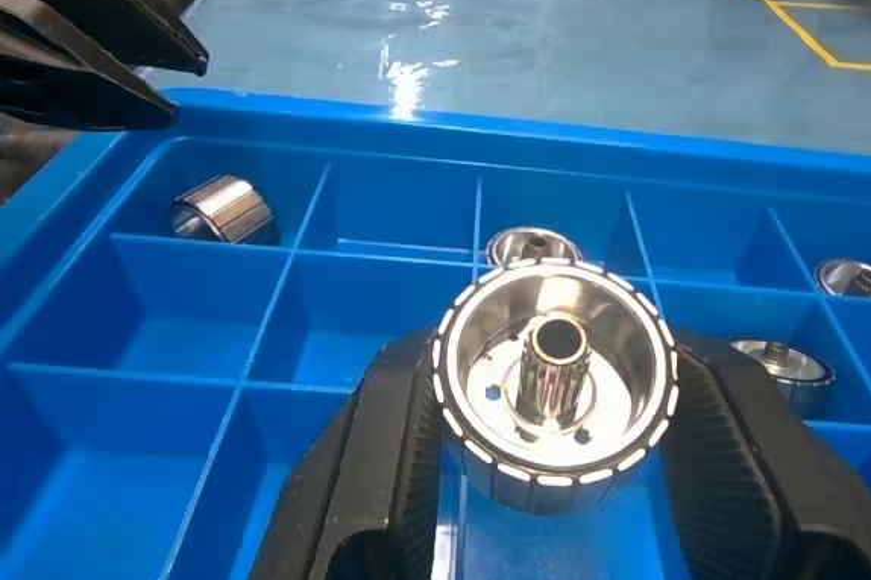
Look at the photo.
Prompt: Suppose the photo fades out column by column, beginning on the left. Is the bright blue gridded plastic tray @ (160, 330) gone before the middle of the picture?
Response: yes

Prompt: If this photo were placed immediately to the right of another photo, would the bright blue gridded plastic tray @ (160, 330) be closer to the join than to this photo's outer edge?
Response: yes

